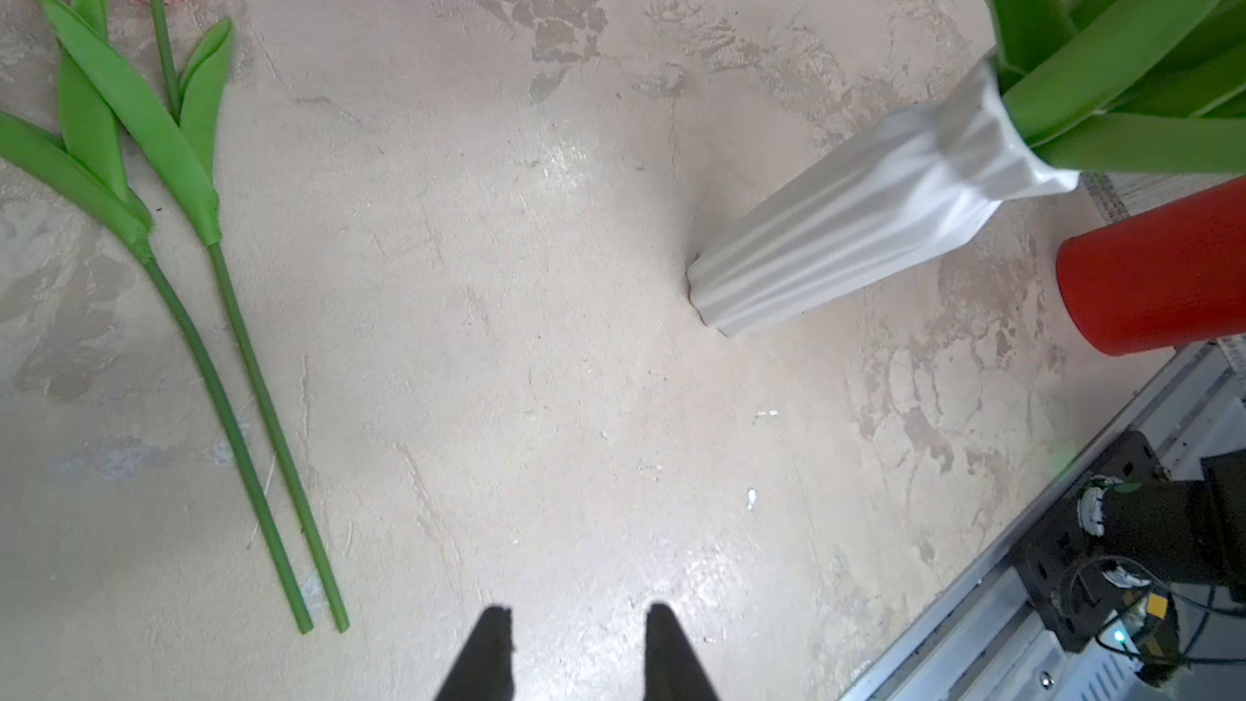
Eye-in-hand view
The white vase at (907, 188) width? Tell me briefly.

The white vase at (907, 188) has a width of 5.5 cm.

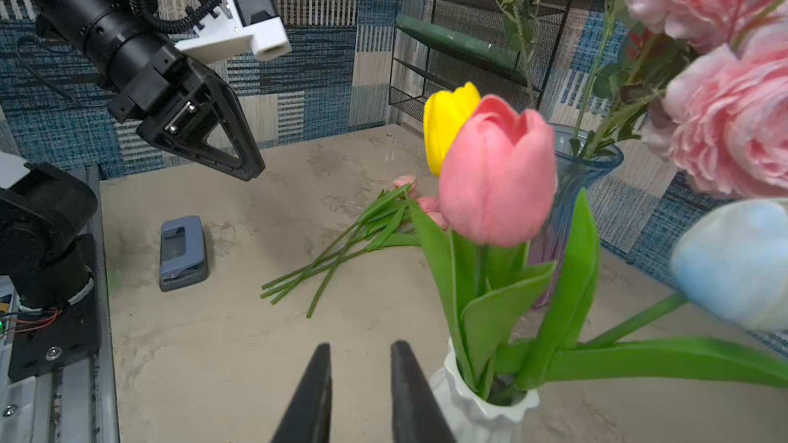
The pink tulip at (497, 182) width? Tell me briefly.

The pink tulip at (497, 182) has a width of 3.6 cm.

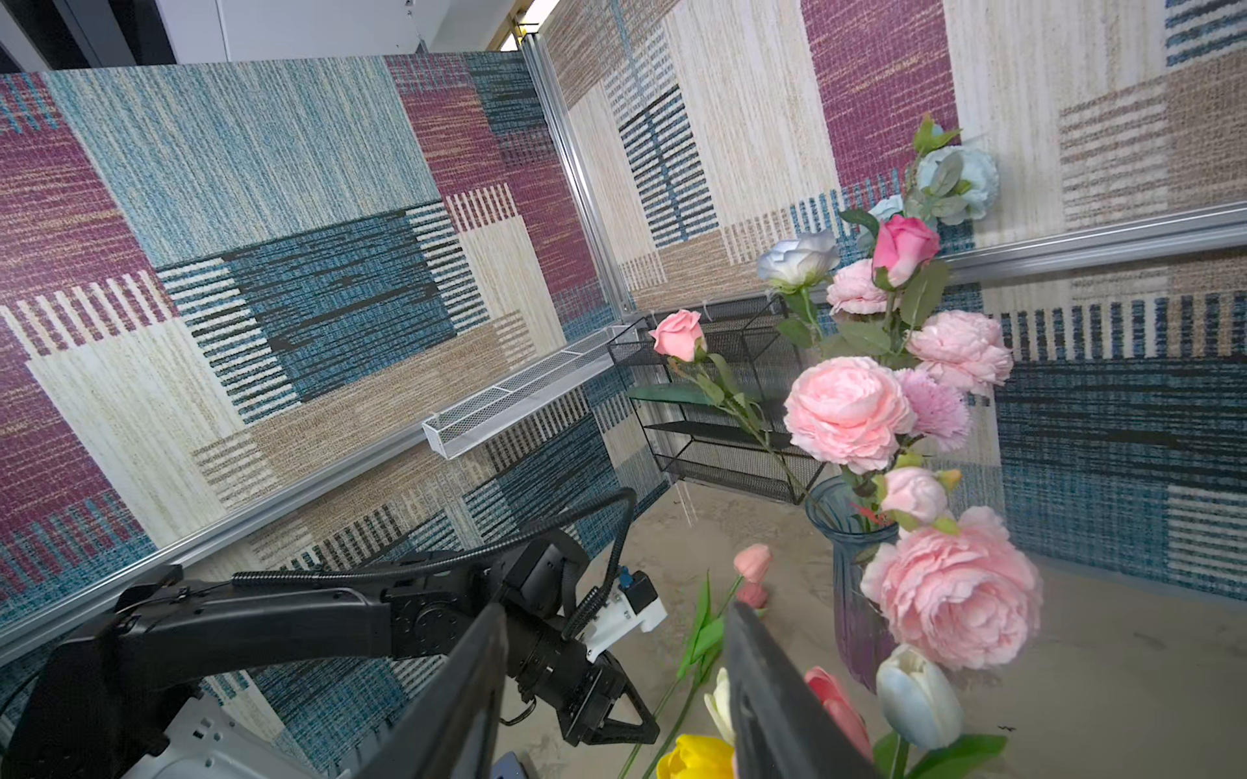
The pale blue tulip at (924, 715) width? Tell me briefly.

The pale blue tulip at (924, 715) has a width of 3.4 cm.

